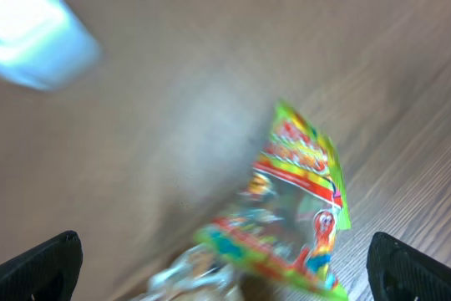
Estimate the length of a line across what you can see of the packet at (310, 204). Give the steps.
Real size ≈ 12.6 cm
Opposite edges: (265, 276), (337, 161)
Size in the image = √((337 - 265)² + (276 - 161)²) = 136 px
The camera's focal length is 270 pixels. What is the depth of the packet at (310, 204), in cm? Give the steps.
Depth = focal length · real size / size in the image = 270 · 12.6 / 136 = 25.0 cm
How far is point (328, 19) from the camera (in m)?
0.311
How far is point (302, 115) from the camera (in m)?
0.302
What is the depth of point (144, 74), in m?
0.316
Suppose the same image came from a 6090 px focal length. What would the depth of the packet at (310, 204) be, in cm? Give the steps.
Depth = focal length · real size / size in the image = 6090 · 12.6 / 136 = 564.2 cm
